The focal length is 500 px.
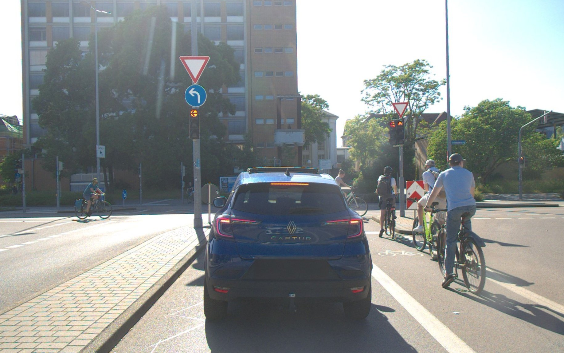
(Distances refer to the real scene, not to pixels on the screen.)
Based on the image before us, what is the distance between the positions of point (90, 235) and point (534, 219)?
45.0 ft

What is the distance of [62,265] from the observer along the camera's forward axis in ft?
28.5

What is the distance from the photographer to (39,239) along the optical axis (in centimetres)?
1325

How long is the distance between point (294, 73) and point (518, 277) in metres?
74.3

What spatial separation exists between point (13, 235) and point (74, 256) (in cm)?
629

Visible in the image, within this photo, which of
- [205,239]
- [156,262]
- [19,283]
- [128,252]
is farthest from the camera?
[205,239]

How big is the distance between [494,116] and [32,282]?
4295 cm

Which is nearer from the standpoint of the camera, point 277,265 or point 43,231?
point 277,265

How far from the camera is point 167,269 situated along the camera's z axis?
762cm

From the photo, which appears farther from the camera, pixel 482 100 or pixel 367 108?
pixel 367 108

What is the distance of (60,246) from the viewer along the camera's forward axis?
1167 centimetres

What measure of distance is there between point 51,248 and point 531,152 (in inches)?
1579

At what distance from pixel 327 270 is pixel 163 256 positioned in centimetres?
455

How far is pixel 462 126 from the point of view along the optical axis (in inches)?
1744

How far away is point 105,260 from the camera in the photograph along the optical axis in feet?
30.2

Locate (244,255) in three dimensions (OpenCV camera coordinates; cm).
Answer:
(-37, 73, 485)

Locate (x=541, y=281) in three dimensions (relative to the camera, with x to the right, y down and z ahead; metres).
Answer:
(3.85, 1.48, 7.34)

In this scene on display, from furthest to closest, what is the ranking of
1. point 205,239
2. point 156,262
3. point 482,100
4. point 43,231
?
point 482,100, point 43,231, point 205,239, point 156,262

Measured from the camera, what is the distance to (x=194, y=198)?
4359 centimetres

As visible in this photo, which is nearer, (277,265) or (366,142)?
(277,265)

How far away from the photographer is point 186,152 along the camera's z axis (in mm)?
54349

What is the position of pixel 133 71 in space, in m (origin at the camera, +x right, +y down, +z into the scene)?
(-14.86, -10.00, 49.61)

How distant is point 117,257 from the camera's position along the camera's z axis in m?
8.64
